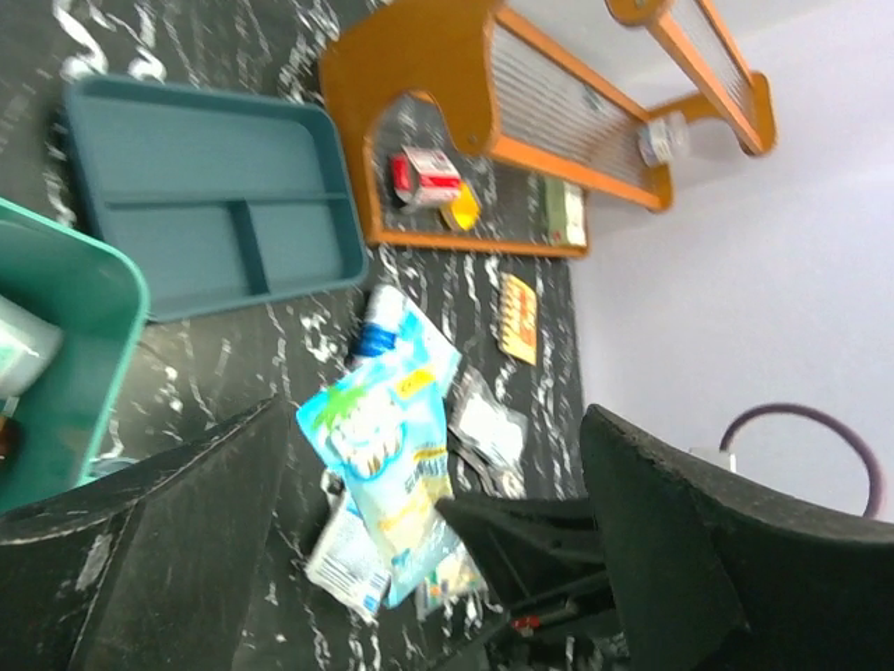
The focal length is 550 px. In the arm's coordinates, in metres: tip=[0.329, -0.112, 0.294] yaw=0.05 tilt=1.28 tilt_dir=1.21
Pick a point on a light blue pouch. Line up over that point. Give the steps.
Light blue pouch: at (377, 427)
Where the gripper would land: (53, 429)
Offset right in the picture ≈ 0.110 m
Offset up in the picture ≈ 0.002 m
Picture right, in the arm's axes = (cos(yaw), sin(yaw)) = (cos(0.05), sin(0.05)) = (0.999, 0.050)
Picture up, in the arm's axes = (-sin(yaw), cos(yaw)) = (-0.050, 0.999)
Move = offset right × picture right + offset up × picture up = 0.110 × (0.999, 0.050) + 0.002 × (-0.050, 0.999) = (0.110, 0.007) m
Goal = tip + move = (0.329, -0.112) + (0.110, 0.007) = (0.439, -0.105) m
Distance to move = √(0.110² + 0.007²) = 0.110 m
Lined up before moving (within 0.02 m)? 0.110 ≥ 0.02, so no
